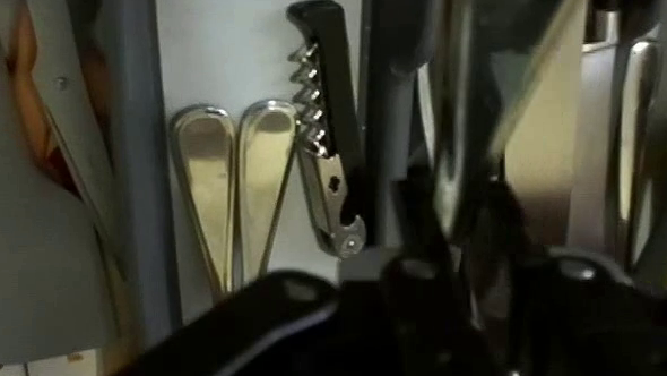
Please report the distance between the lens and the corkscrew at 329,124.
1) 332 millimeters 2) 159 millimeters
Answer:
1
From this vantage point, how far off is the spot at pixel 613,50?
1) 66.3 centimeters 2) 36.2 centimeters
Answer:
2
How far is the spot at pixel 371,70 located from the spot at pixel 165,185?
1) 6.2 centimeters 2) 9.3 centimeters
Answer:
2
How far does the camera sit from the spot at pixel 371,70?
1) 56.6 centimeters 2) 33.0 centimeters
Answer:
2
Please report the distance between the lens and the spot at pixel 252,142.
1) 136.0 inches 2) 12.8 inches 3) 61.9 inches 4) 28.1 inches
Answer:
2
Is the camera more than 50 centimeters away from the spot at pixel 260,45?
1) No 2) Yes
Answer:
1
